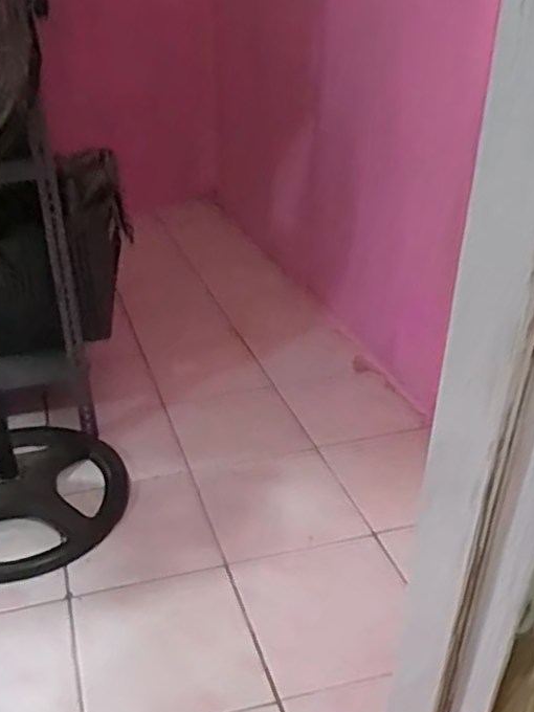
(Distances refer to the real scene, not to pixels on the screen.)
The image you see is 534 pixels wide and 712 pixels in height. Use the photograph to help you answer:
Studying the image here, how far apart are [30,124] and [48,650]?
93.7cm

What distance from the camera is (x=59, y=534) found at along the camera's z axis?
1.340m

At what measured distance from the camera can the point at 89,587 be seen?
1.235 metres

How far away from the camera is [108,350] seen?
1.994 meters

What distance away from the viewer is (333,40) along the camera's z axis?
92.45 inches

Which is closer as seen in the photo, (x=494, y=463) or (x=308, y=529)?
(x=494, y=463)

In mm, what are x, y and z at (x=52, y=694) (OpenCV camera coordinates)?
(-343, 545, 1017)

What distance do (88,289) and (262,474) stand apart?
57.7 centimetres

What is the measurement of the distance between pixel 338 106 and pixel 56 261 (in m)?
1.293

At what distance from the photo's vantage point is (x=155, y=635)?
1135mm

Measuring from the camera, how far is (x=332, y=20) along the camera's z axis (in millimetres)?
2303

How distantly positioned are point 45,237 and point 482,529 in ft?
4.002

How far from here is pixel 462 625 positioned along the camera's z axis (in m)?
0.412

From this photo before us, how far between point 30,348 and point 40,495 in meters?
0.376

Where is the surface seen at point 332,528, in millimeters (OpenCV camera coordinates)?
(122, 338, 1335)

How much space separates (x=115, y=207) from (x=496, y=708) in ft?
4.663

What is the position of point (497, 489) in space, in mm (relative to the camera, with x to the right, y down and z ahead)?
(116, 70, 367)

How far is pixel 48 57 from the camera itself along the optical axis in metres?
2.351

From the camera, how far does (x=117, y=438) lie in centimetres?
162.4
